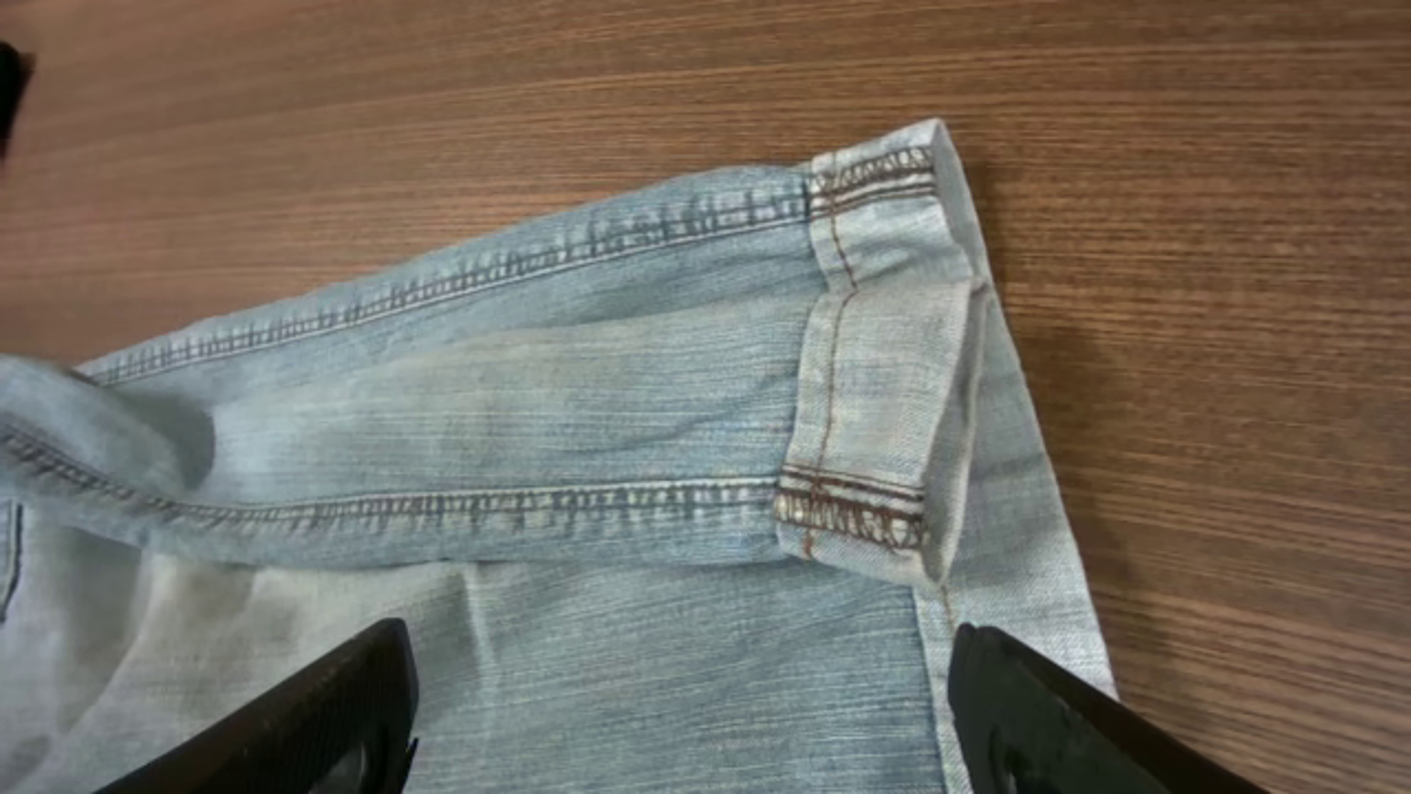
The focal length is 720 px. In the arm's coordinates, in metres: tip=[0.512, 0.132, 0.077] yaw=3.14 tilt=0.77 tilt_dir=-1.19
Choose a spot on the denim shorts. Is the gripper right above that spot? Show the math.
Denim shorts: at (552, 420)
Where the gripper would land: (812, 631)
Error right in the image ~ -0.067 m
Error up in the image ~ 0.053 m
Image right, in the arm's axes = (cos(yaw), sin(yaw)) = (cos(3.14), sin(3.14)) = (-1.000, 0.002)
Image up, in the arm's axes = (-sin(yaw), cos(yaw)) = (-0.002, -1.000)
Move = error right * image right + error up * image up = -0.067 * (-1.000, 0.002) + 0.053 * (-0.002, -1.000) = (0.067, -0.053) m
Goal = tip + move = (0.512, 0.132) + (0.067, -0.053) = (0.579, 0.079) m
Distance to move = sqrt(0.067**2 + (-0.053)**2) = 0.085 m
Lined up (within 0.02 m)? 0.085 >= 0.02, so no
